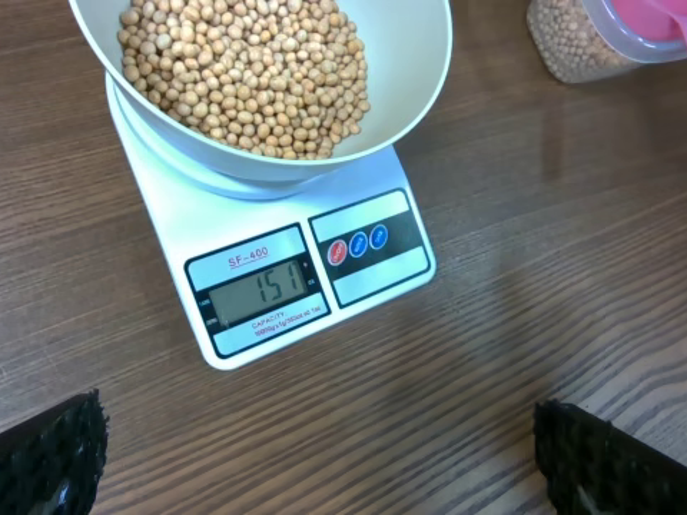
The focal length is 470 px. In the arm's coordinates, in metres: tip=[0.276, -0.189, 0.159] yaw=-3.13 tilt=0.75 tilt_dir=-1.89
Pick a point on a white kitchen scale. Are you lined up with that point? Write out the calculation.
White kitchen scale: at (294, 252)
Spot straight below the gripper: (237, 390)
Offset right in the image: about 0.024 m
Offset up in the image: about 0.076 m
Image right, in the arm's axes = (cos(yaw), sin(yaw)) = (cos(-3.13), sin(-3.13)) = (-1.000, -0.012)
Image up, in the arm's axes = (-sin(yaw), cos(yaw)) = (0.012, -1.000)
Move = offset right * image right + offset up * image up = 0.024 * (-1.000, -0.012) + 0.076 * (0.012, -1.000) = (-0.023, -0.076) m
Target = tip + move = (0.276, -0.189) + (-0.023, -0.076) = (0.253, -0.265) m
Distance to move = sqrt((-0.023)^2 + (-0.076)^2) = 0.079 m
Lined up (within 0.02 m)? 0.079 >= 0.02, so no
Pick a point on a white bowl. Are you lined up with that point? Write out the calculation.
White bowl: at (405, 26)
Spot straight below the gripper: (237, 390)
Offset right in the image: about 0.068 m
Offset up in the image: about 0.190 m
Image right, in the arm's axes = (cos(yaw), sin(yaw)) = (cos(-3.13), sin(-3.13)) = (-1.000, -0.012)
Image up, in the arm's axes = (-sin(yaw), cos(yaw)) = (0.012, -1.000)
Move = offset right * image right + offset up * image up = 0.068 * (-1.000, -0.012) + 0.190 * (0.012, -1.000) = (-0.066, -0.191) m
Target = tip + move = (0.276, -0.189) + (-0.066, -0.191) = (0.210, -0.380) m
Distance to move = sqrt((-0.066)^2 + (-0.191)^2) = 0.202 m
Lined up (within 0.02 m)? 0.202 >= 0.02, so no
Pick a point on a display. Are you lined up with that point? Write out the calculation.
Display: at (262, 291)
Spot straight below the gripper: (237, 390)
Offset right in the image: about 0.008 m
Offset up in the image: about 0.053 m
Image right, in the arm's axes = (cos(yaw), sin(yaw)) = (cos(-3.13), sin(-3.13)) = (-1.000, -0.012)
Image up, in the arm's axes = (-sin(yaw), cos(yaw)) = (0.012, -1.000)
Move = offset right * image right + offset up * image up = 0.008 * (-1.000, -0.012) + 0.053 * (0.012, -1.000) = (-0.007, -0.053) m
Target = tip + move = (0.276, -0.189) + (-0.007, -0.053) = (0.269, -0.242) m
Distance to move = sqrt((-0.007)^2 + (-0.053)^2) = 0.053 m
Lined up (within 0.02 m)? 0.053 >= 0.02, so no
